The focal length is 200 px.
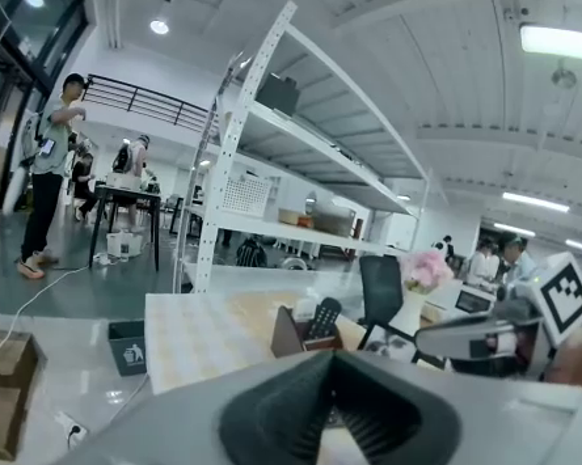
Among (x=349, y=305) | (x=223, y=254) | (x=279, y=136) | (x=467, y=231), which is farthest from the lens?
(x=467, y=231)

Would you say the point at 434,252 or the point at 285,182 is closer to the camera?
the point at 434,252

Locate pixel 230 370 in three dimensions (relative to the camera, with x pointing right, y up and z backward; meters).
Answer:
(-0.128, -0.263, -0.332)

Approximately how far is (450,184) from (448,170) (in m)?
0.460

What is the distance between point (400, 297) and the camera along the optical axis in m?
1.176

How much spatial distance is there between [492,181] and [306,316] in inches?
183.23

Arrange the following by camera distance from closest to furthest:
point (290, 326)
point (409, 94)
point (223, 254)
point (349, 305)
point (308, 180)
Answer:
point (290, 326) < point (349, 305) < point (308, 180) < point (409, 94) < point (223, 254)

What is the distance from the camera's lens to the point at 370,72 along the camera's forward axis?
5.720 ft

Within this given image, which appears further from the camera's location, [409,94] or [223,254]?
[223,254]

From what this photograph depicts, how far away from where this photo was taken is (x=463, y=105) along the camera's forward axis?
1.594 m

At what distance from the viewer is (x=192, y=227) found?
3959 millimetres

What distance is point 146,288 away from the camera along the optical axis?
145.0 cm

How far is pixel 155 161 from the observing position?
4.751 m

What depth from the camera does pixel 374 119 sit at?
3.770ft

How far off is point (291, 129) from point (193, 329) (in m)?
0.768

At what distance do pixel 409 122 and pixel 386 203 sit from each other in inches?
65.85

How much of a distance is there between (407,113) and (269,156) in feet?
7.231

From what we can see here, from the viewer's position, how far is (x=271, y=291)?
31.54 inches

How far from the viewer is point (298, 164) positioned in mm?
1336

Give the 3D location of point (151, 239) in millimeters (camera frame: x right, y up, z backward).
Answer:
(-2102, -59, -2759)

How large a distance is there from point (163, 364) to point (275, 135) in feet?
3.066

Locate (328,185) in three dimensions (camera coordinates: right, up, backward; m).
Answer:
(0.307, 0.402, -1.635)

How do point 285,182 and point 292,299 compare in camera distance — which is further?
point 285,182
